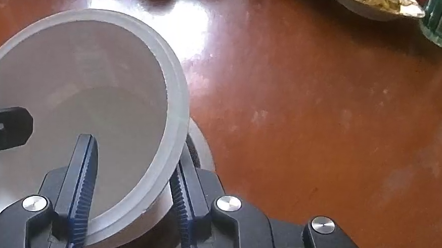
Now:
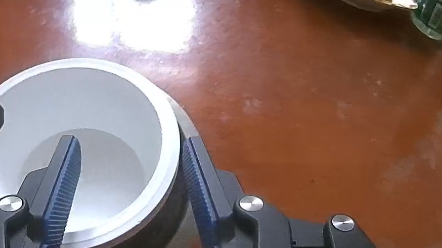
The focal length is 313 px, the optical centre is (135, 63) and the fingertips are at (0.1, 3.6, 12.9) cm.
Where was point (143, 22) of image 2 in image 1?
[156, 35]
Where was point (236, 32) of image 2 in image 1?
[245, 44]
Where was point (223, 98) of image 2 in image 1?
[231, 110]
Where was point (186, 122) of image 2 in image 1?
[196, 133]
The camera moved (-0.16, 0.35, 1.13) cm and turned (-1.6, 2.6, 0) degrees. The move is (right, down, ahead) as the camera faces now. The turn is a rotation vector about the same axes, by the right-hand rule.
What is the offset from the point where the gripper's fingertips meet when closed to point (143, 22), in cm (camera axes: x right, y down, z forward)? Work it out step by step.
Match in image 1: (156, 35)
Lens distortion: small
Without the rotation = (156, 35) rotated by (1.6, -2.6, 0) degrees = (142, 26)
Parallax in y = 26 - 22 = 4 px, too small to triangulate
Depth by eye: about 31.1 cm
Right of the camera = (x - centre x) * depth / focal length = (143 - 135) * 31.1 / 313 = 0.8 cm
Down from the camera = (y - centre y) * depth / focal length = (22 - 63) * 31.1 / 313 = -4.1 cm
Offset = (right, down, depth) - fingertips = (0.8, -4.1, 31.1) - (0.1, 3.6, 12.9) = (0.7, -7.7, 18.2) cm
Would closing now pinch that exact spot? no
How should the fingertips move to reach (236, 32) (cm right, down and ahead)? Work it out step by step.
Match in image 1: (245, 44)
Lens distortion: small
Without the rotation = (245, 44) rotated by (1.6, -2.6, 0) degrees = (229, 36)
Parallax in x = 229 - 236 = -7 px, too small to triangulate
Depth by eye: about 29.6 cm
Right of the camera: about 10.0 cm
Down from the camera: about -3.1 cm
Offset = (right, down, depth) - fingertips = (10.0, -3.1, 29.6) - (0.1, 3.6, 12.9) = (9.9, -6.7, 16.7) cm
Would closing now pinch that exact spot? no
